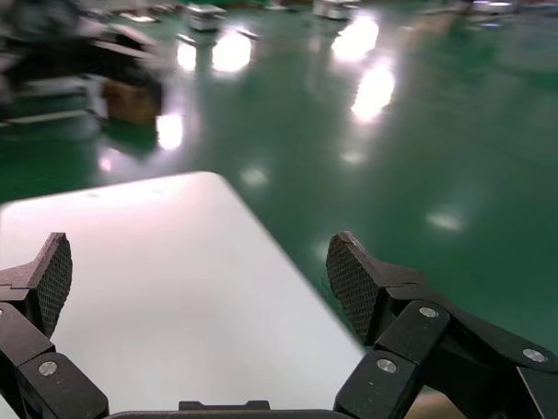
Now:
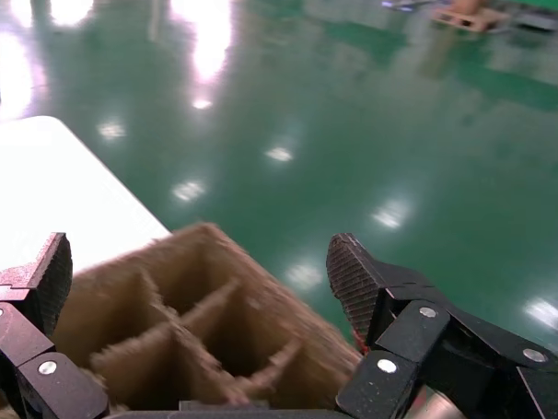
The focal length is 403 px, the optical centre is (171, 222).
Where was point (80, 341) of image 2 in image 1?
out of view
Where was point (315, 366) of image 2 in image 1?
out of view
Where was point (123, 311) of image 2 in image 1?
out of view
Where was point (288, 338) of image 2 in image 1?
out of view
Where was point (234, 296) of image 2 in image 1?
out of view
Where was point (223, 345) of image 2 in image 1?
out of view
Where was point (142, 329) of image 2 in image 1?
out of view
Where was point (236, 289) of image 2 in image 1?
out of view
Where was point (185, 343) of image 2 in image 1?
out of view
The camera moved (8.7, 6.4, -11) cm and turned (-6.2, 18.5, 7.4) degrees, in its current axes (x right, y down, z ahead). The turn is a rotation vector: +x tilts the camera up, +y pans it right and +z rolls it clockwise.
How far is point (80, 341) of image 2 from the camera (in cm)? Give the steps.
Same point in image 1: out of view, so can't triangulate
Depth by eye ~ 44.0 cm
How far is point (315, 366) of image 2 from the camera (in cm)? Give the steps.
Same point in image 1: out of view, so can't triangulate
Depth by eye ~ 37.3 cm
